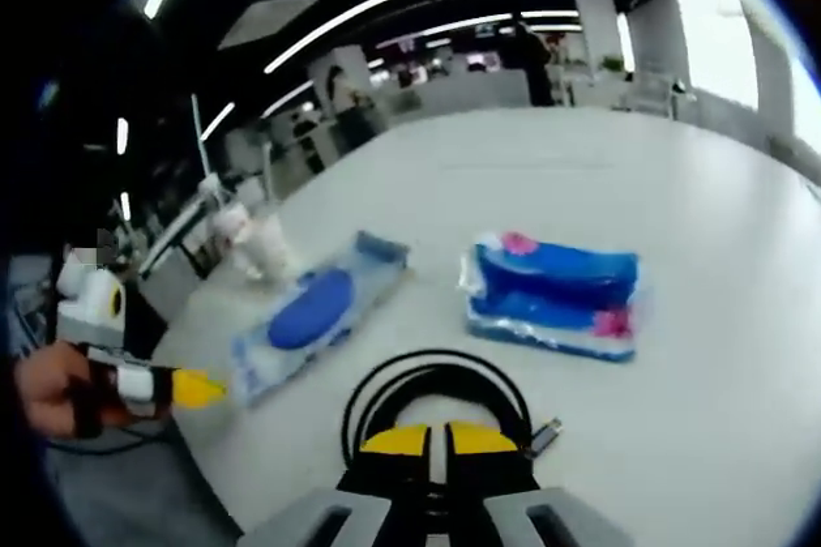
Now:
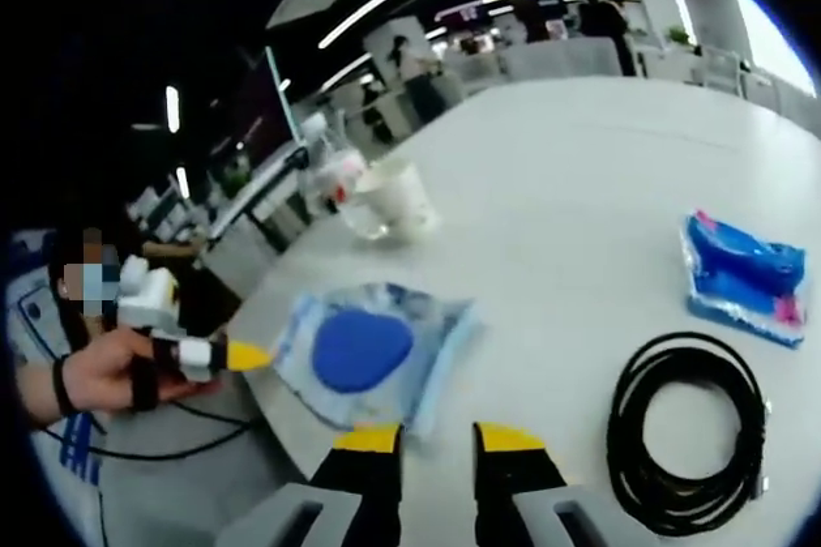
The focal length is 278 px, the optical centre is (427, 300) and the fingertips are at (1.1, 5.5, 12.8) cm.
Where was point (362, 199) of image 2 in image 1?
[240, 247]
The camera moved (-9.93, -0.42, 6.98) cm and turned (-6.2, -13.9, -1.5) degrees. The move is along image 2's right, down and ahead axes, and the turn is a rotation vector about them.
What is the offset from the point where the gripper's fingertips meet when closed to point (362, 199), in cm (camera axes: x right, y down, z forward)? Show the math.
Same point in image 1: (240, 247)
Lens distortion: too large to triangulate
Estimated depth ≈ 26.1 cm
Right of the camera ≈ -6.6 cm
Down from the camera ≈ -10.2 cm
From the fingertips = (right, down, depth) - fingertips = (-6.6, -10.2, 26.1) - (1.1, 5.5, 12.8) = (-7.7, -15.7, 13.3) cm
Between the fingers? no
